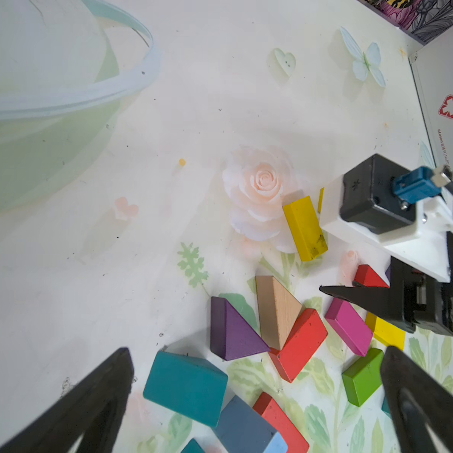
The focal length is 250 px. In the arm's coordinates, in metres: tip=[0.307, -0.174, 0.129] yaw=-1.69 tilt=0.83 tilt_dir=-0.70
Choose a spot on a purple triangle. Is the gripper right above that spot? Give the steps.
Purple triangle: at (236, 342)
Going straight down, the gripper lands at: (178, 316)
Offset right in the picture ~ 0.036 m
Offset up in the picture ~ -0.016 m
Picture right, in the arm's axes = (cos(yaw), sin(yaw)) = (cos(-1.69), sin(-1.69)) = (-0.119, -0.993)
Picture up, in the arm's axes = (-sin(yaw), cos(yaw)) = (0.993, -0.119)
Move = offset right * picture right + offset up * picture up = 0.036 * (-0.119, -0.993) + (-0.016) * (0.993, -0.119) = (-0.020, -0.034) m
New position = tip + move = (0.307, -0.174) + (-0.020, -0.034) = (0.287, -0.208) m
Length of the move = sqrt((-0.020)**2 + (-0.034)**2) = 0.039 m
Lined up (within 0.02 m)? 0.039 >= 0.02, so no
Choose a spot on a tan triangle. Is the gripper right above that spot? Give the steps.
Tan triangle: at (279, 307)
Going straight down, the gripper lands at: (178, 316)
Offset right in the picture ~ 0.078 m
Offset up in the picture ~ 0.005 m
Picture right, in the arm's axes = (cos(yaw), sin(yaw)) = (cos(-1.69), sin(-1.69)) = (-0.119, -0.993)
Picture up, in the arm's axes = (-sin(yaw), cos(yaw)) = (0.993, -0.119)
Move = offset right * picture right + offset up * picture up = 0.078 * (-0.119, -0.993) + 0.005 * (0.993, -0.119) = (-0.004, -0.078) m
New position = tip + move = (0.307, -0.174) + (-0.004, -0.078) = (0.303, -0.252) m
Length of the move = sqrt((-0.004)**2 + (-0.078)**2) = 0.078 m
Lined up (within 0.02 m)? 0.078 >= 0.02, so no
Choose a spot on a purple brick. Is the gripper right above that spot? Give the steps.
Purple brick: at (344, 319)
Going straight down, the gripper lands at: (178, 316)
Offset right in the picture ~ 0.175 m
Offset up in the picture ~ -0.014 m
Picture right, in the arm's axes = (cos(yaw), sin(yaw)) = (cos(-1.69), sin(-1.69)) = (-0.119, -0.993)
Picture up, in the arm's axes = (-sin(yaw), cos(yaw)) = (0.993, -0.119)
Move = offset right * picture right + offset up * picture up = 0.175 * (-0.119, -0.993) + (-0.014) * (0.993, -0.119) = (-0.035, -0.172) m
New position = tip + move = (0.307, -0.174) + (-0.035, -0.172) = (0.272, -0.346) m
Length of the move = sqrt((-0.035)**2 + (-0.172)**2) = 0.176 m
Lined up (within 0.02 m)? 0.176 >= 0.02, so no
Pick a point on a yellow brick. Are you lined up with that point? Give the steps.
Yellow brick: at (302, 218)
Going straight down, the gripper lands at: (178, 316)
Offset right in the picture ~ 0.122 m
Offset up in the picture ~ 0.086 m
Picture right, in the arm's axes = (cos(yaw), sin(yaw)) = (cos(-1.69), sin(-1.69)) = (-0.119, -0.993)
Picture up, in the arm's axes = (-sin(yaw), cos(yaw)) = (0.993, -0.119)
Move = offset right * picture right + offset up * picture up = 0.122 * (-0.119, -0.993) + 0.086 * (0.993, -0.119) = (0.071, -0.131) m
New position = tip + move = (0.307, -0.174) + (0.071, -0.131) = (0.378, -0.305) m
Length of the move = sqrt(0.071**2 + (-0.131)**2) = 0.149 m
Lined up (within 0.02 m)? 0.149 >= 0.02, so no
